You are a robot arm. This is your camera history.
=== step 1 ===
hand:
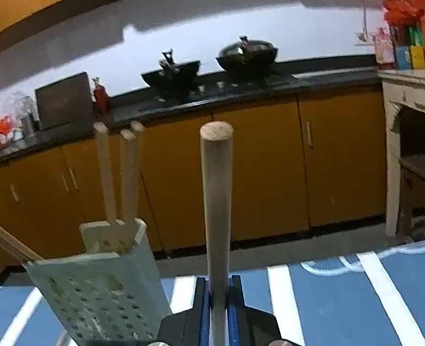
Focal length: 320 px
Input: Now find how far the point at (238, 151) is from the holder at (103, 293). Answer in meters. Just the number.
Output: 1.2
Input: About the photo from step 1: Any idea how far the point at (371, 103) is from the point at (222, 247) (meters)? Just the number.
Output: 1.4
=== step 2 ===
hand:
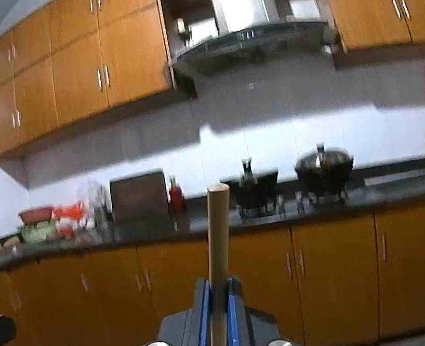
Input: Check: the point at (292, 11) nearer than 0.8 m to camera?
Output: Nope.
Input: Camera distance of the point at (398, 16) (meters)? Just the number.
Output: 1.3
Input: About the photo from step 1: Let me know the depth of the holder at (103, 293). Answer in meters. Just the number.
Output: 0.3
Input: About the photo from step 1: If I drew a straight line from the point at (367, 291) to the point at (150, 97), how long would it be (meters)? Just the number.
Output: 1.8
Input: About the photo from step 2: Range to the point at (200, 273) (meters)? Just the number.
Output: 1.5
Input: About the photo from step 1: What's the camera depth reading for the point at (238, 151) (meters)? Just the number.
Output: 1.4
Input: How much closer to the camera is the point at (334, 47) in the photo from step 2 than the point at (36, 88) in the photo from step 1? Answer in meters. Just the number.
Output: 0.3
